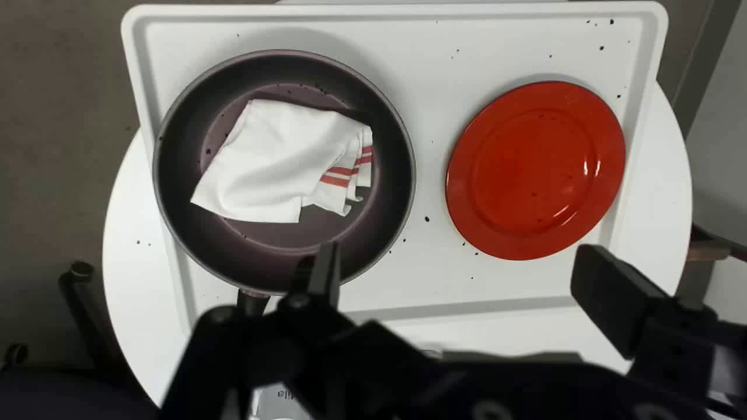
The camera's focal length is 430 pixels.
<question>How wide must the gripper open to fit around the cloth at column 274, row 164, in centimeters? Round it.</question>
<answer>Around 19 centimeters</answer>
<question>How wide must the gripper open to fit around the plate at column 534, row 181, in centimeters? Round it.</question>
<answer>Around 26 centimeters</answer>
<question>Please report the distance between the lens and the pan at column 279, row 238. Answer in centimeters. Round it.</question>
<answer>Around 60 centimeters</answer>
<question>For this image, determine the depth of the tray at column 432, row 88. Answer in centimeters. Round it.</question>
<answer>Around 55 centimeters</answer>
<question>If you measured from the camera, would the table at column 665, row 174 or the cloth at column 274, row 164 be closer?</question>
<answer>The cloth</answer>
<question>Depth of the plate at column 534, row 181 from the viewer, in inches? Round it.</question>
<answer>Around 24 inches</answer>
